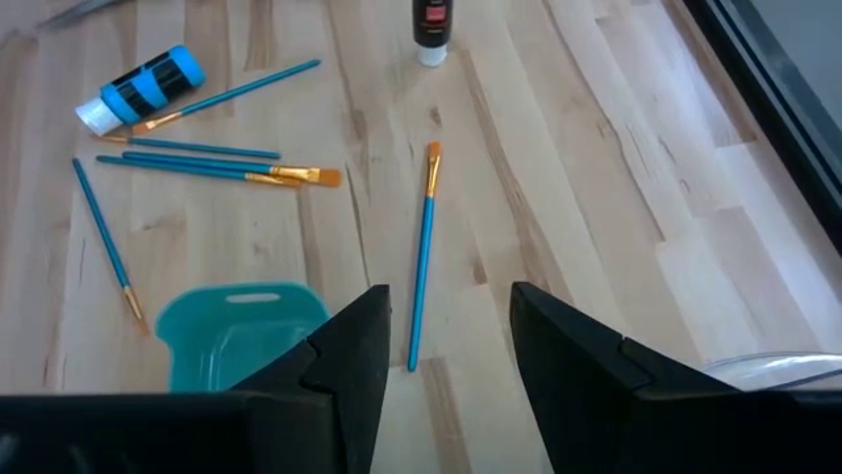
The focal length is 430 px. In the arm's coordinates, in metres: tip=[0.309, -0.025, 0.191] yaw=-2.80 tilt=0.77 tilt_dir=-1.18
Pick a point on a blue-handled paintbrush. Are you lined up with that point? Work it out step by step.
Blue-handled paintbrush: at (76, 165)
Where the gripper would land if lowered vertically: (448, 379)
Gap right in the picture ≈ -0.305 m
Gap up in the picture ≈ 0.165 m
Picture right, in the arm's axes = (cos(yaw), sin(yaw)) = (cos(-2.80), sin(-2.80)) = (-0.942, -0.335)
Picture up, in the arm's axes = (-sin(yaw), cos(yaw)) = (0.335, -0.942)
Move = gap right × picture right + gap up × picture up = -0.305 × (-0.942, -0.335) + 0.165 × (0.335, -0.942) = (0.343, -0.053) m
Goal = tip + move = (0.309, -0.025) + (0.343, -0.053) = (0.652, -0.078) m
Length of the move = √(0.343² + (-0.053)²) = 0.347 m
Lined up (within 0.02 m)? 0.347 ≥ 0.02, so no
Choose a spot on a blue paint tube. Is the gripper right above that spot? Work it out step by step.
Blue paint tube: at (148, 87)
Where the gripper would land if lowered vertically: (448, 379)
Gap right in the picture ≈ -0.243 m
Gap up in the picture ≈ 0.221 m
Picture right, in the arm's axes = (cos(yaw), sin(yaw)) = (cos(-2.80), sin(-2.80)) = (-0.942, -0.335)
Picture up, in the arm's axes = (-sin(yaw), cos(yaw)) = (0.335, -0.942)
Move = gap right × picture right + gap up × picture up = -0.243 × (-0.942, -0.335) + 0.221 × (0.335, -0.942) = (0.303, -0.127) m
Goal = tip + move = (0.309, -0.025) + (0.303, -0.127) = (0.612, -0.152) m
Length of the move = √(0.303² + (-0.127)²) = 0.329 m
Lined up (within 0.02 m)? 0.329 ≥ 0.02, so no
